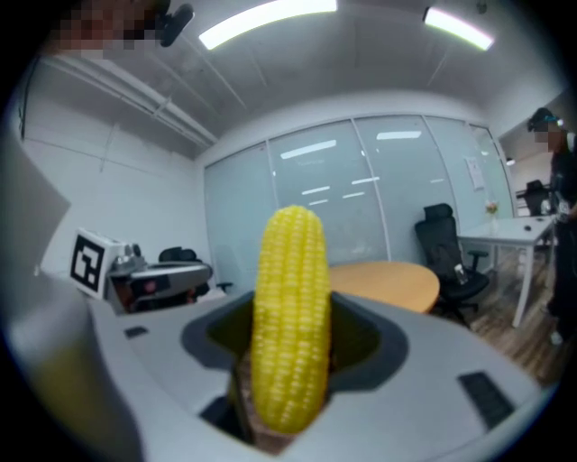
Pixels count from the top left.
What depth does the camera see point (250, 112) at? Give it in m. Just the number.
1.66

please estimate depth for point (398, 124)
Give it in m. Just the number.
1.18

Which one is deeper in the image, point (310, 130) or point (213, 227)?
point (213, 227)

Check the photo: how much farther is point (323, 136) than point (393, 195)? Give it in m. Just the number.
0.20

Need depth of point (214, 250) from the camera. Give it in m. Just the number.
1.72

